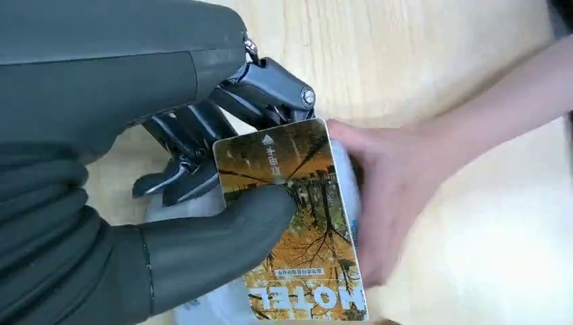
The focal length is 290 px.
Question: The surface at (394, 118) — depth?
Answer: Approximately 248 mm

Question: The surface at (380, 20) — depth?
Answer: Approximately 248 mm

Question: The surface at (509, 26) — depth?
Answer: Approximately 358 mm

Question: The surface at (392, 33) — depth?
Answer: Approximately 255 mm

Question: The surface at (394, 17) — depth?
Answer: Approximately 258 mm

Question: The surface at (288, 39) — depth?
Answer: Approximately 204 mm

